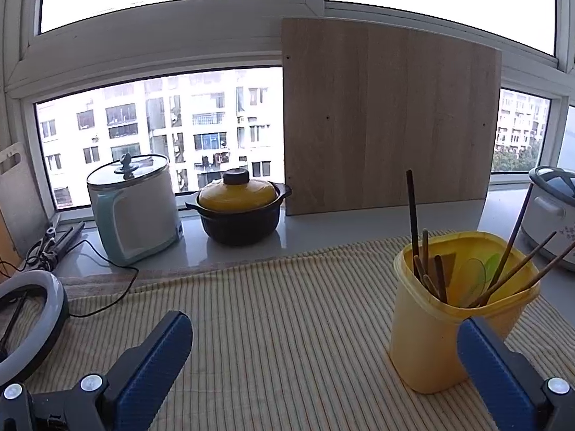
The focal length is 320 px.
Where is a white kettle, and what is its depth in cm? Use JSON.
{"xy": [130, 193], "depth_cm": 45.4}
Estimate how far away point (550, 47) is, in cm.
78.4
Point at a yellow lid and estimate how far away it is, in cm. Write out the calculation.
Position in the image: (235, 193)
Edge pixels: (198, 195), (273, 185)
Span in pixels = √((273 - 198)² + (195 - 185)²) = 76 px
Actual span ≈ 13.9 cm
Depth = focal length · actual span / span in pixels = 320 · 13.9 / 76 = 58.5 cm
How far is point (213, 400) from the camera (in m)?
0.291
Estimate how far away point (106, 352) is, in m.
0.322
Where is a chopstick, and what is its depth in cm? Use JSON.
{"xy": [492, 289], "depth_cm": 30.3}
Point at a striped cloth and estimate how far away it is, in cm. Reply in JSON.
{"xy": [289, 372], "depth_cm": 33.4}
